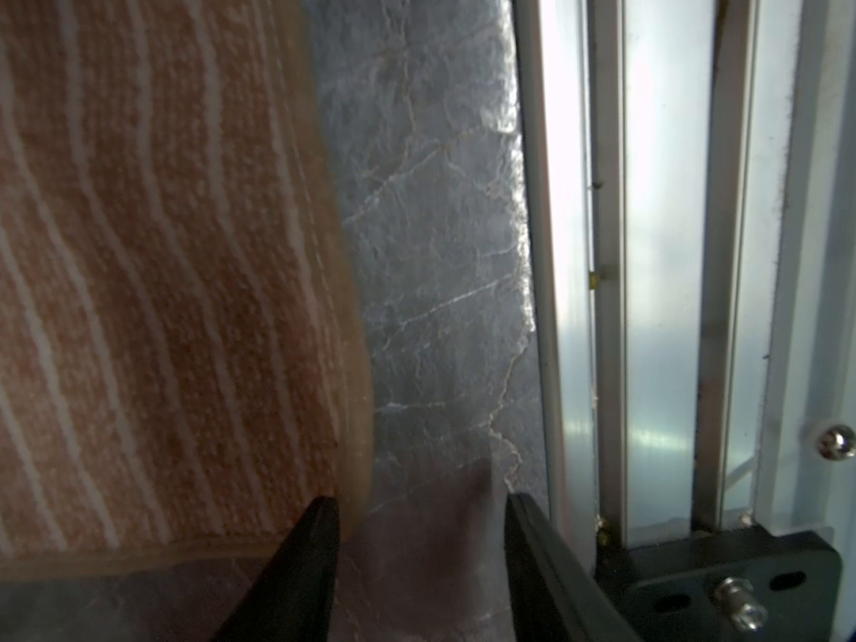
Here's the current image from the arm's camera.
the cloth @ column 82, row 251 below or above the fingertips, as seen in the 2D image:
above
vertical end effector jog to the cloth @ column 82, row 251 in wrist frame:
up: 57 mm
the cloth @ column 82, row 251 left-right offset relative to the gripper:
left: 76 mm
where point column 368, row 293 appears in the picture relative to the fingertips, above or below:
above
